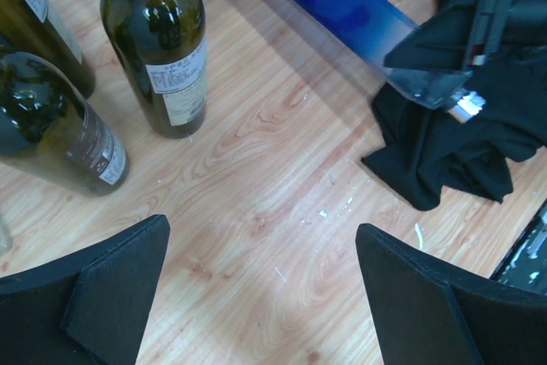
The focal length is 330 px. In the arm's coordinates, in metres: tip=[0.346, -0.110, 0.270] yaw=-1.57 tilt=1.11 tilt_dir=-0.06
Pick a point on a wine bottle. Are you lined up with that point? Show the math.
Wine bottle: at (18, 24)
Going straight down, the gripper lands at: (235, 248)
Gap right in the picture ≈ -0.188 m
Gap up in the picture ≈ 0.164 m
Picture right, in the arm's axes = (cos(yaw), sin(yaw)) = (cos(-1.57), sin(-1.57)) = (0.001, -1.000)
Picture up, in the arm's axes = (-sin(yaw), cos(yaw)) = (1.000, 0.001)
Move = gap right × picture right + gap up × picture up = -0.188 × (0.001, -1.000) + 0.164 × (1.000, 0.001) = (0.164, 0.188) m
New position = tip + move = (0.346, -0.110) + (0.164, 0.188) = (0.510, 0.078) m
Distance to move = √(0.164² + 0.188²) = 0.249 m
Lined up (within 0.02 m)? 0.249 ≥ 0.02, so no
